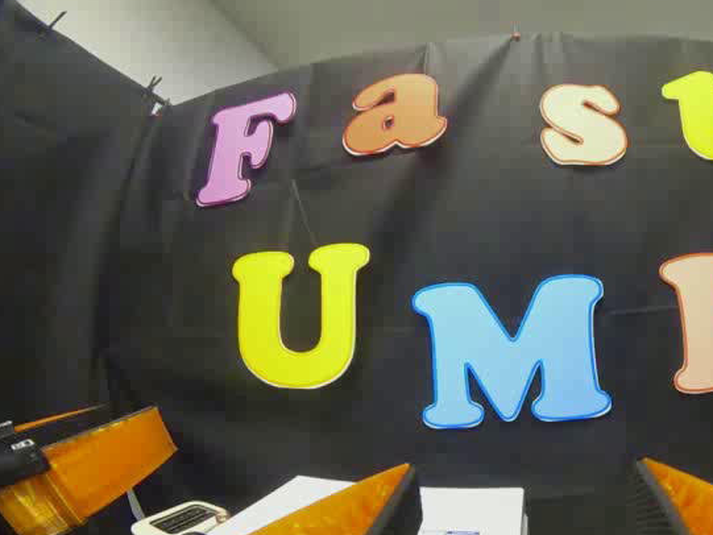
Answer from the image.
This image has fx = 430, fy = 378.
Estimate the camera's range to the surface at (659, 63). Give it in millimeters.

Around 692 mm.

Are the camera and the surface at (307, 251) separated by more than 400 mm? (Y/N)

Y.

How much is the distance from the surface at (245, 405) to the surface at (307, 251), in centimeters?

Around 36.7 cm.

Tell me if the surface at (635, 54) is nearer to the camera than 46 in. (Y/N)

Y.

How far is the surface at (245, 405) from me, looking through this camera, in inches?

Around 31.5 in.

